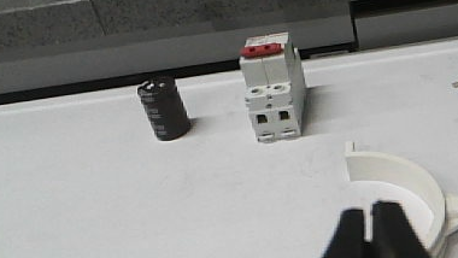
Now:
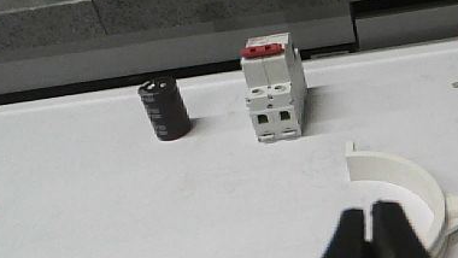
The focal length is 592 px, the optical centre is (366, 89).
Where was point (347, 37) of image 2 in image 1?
[347, 37]
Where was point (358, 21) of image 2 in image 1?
[358, 20]
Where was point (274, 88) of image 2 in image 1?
[273, 88]
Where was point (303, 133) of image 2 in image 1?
[302, 133]
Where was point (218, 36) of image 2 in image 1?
[217, 36]
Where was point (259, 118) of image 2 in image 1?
[259, 118]
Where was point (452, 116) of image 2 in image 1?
[452, 116]
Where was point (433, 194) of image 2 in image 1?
[433, 194]
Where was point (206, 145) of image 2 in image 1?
[205, 145]
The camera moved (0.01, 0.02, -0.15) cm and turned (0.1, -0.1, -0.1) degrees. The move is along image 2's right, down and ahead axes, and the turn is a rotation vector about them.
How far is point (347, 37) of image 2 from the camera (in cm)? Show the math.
In image 1: (347, 37)
Lens distortion: small
With the camera's turn undone = (347, 37) rotated by (-0.1, 0.1, 0.1) degrees = (348, 38)
Shift in x = 348 − 347 = 1 px, too small to triangulate
Depth by eye ≈ 58.7 cm
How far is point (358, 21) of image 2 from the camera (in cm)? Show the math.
In image 1: (358, 20)
Lens distortion: small
With the camera's turn undone = (358, 20) rotated by (-0.1, 0.1, 0.1) degrees = (359, 21)
Shift in x = 359 − 358 = 1 px, too small to triangulate
Depth by eye ≈ 57.9 cm
